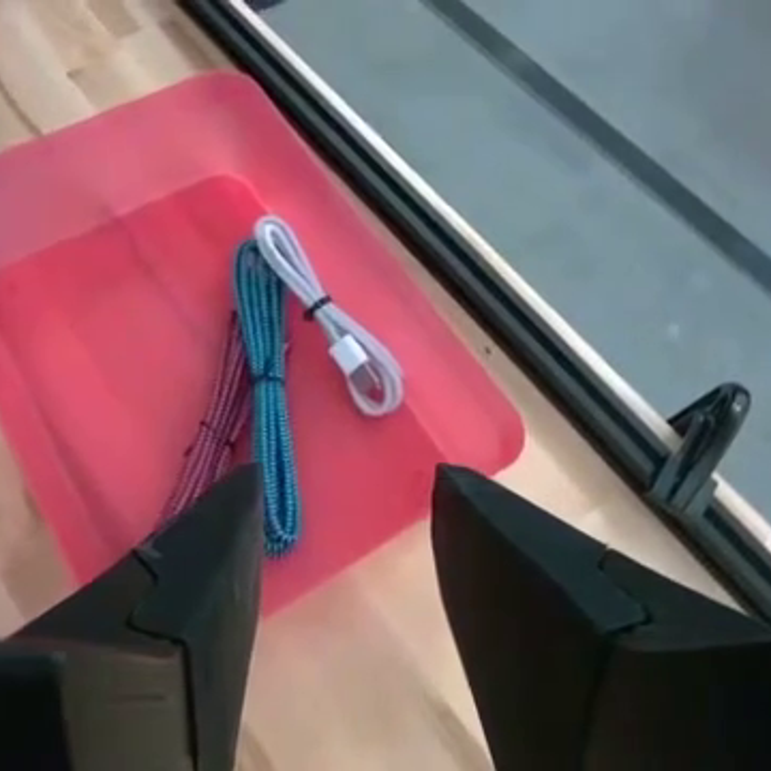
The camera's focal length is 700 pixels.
To be in line with the pink tray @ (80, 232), the fingertips should slide 13.3 centimeters left.
The distance between the lens and the pink tray is 39.8 centimeters.
